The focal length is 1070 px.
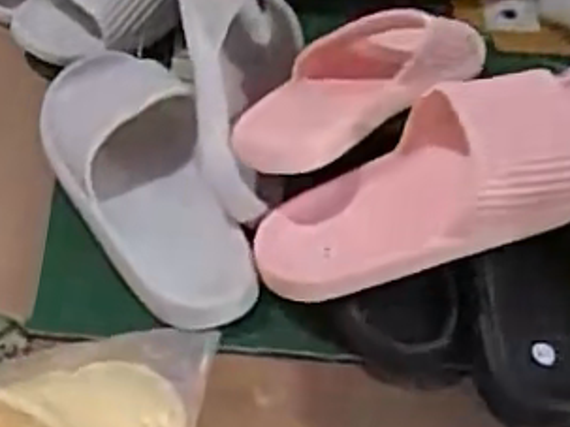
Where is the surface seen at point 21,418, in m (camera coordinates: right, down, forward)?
(-0.138, 0.109, 0.555)

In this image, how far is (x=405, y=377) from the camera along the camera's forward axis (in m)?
0.736

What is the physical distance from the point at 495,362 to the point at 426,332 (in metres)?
0.050

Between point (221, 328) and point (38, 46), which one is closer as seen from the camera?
point (221, 328)

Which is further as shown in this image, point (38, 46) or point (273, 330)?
point (38, 46)

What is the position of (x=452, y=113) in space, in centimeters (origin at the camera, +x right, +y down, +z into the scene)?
(10.7, -6.6, 74.7)

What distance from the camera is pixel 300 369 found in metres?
0.731

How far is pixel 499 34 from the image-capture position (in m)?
0.987

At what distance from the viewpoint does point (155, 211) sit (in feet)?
2.554

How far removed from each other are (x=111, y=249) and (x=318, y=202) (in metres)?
0.148

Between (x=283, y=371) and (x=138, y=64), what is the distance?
283mm

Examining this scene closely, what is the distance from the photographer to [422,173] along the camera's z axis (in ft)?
2.430

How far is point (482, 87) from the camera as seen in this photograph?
0.759m

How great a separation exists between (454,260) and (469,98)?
116 millimetres

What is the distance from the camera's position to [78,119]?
0.800 metres

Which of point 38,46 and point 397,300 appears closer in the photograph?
point 397,300

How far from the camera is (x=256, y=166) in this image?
0.746m

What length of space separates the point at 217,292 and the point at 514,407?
0.658 feet

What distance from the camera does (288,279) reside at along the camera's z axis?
73.1cm

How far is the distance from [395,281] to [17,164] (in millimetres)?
371

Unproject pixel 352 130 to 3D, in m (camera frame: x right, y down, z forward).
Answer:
(0.043, -0.056, 0.748)
